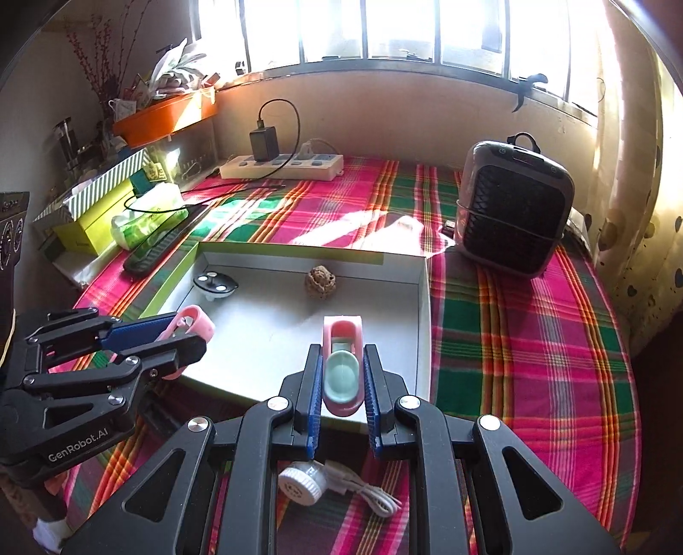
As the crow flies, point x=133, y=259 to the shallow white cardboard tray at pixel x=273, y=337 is 27.5 centimetres.
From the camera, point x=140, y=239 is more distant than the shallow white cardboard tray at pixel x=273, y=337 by 11.5 centimetres.
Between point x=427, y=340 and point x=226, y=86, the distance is 69.5 centimetres.
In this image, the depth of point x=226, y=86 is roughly 46.3 centimetres.
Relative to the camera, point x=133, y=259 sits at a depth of 29.9 centimetres.
